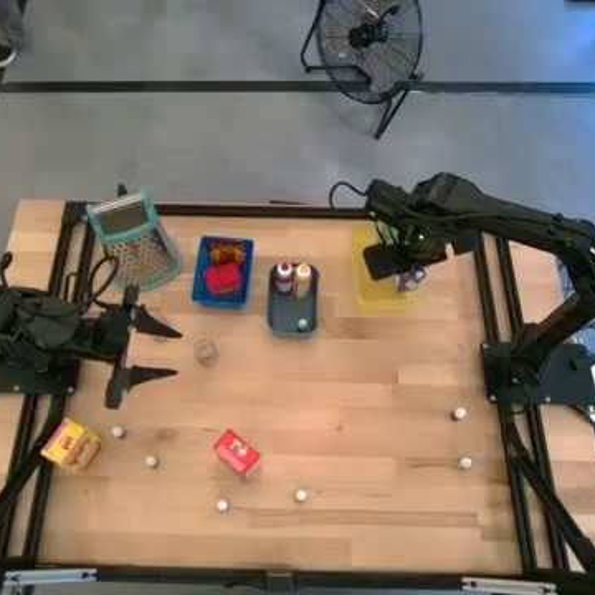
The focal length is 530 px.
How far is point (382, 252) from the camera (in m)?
0.915
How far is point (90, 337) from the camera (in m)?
0.747
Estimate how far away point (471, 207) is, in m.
0.725
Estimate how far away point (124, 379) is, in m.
0.737
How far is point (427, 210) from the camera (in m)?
0.745
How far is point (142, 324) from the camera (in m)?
0.801
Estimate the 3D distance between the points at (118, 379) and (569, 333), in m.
0.681
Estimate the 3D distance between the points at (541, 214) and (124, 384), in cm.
60.9
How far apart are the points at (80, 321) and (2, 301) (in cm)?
10.5
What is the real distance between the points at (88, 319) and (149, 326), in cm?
9.1
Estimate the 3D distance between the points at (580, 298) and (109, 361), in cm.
65.9
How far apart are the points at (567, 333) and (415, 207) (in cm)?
31.4
